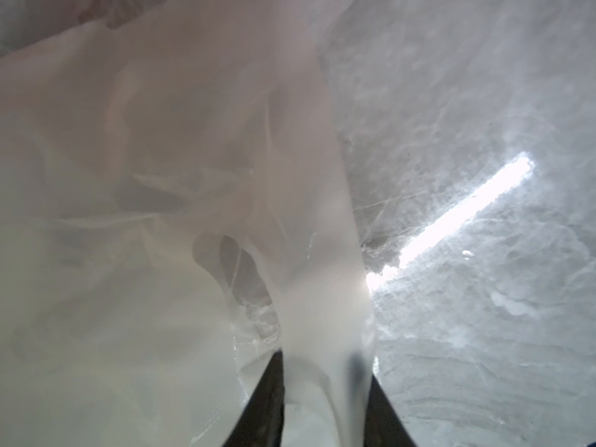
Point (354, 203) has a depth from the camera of 12.2 cm.
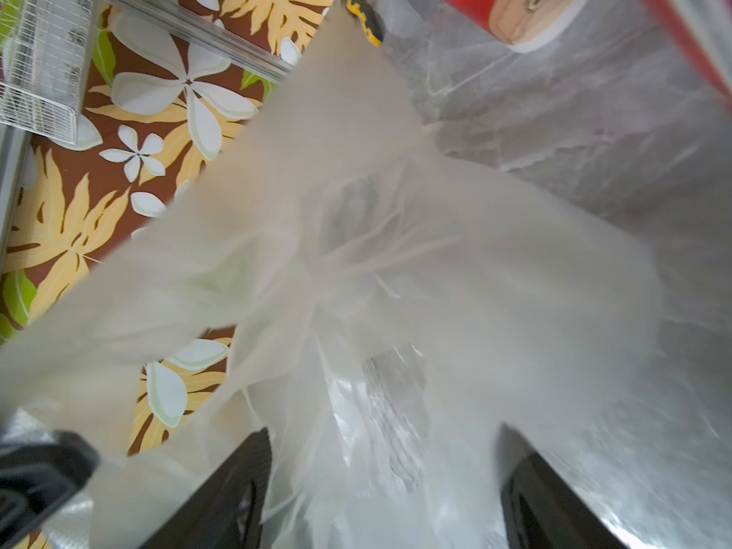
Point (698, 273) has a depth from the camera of 11.5 cm.
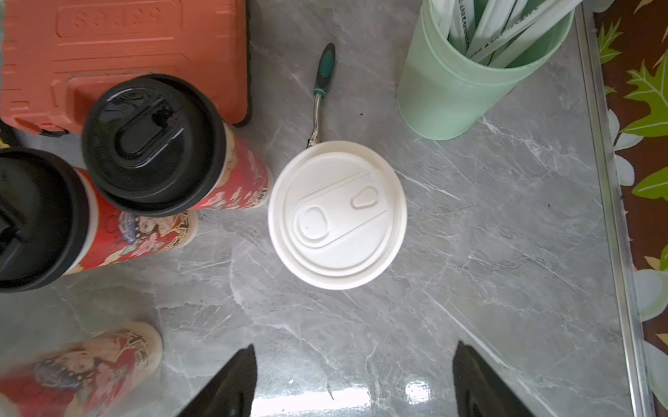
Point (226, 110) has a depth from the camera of 31.3 cm.
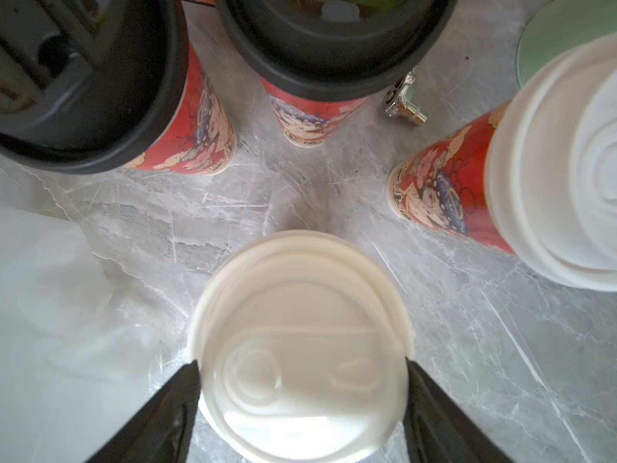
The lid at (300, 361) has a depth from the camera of 8.8 cm.
